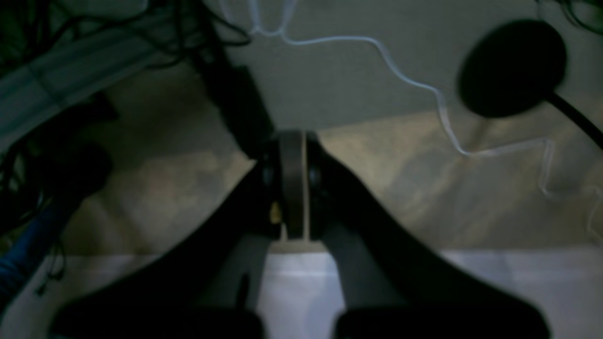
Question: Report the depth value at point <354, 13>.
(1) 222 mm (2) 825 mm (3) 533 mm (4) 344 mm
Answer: (1)

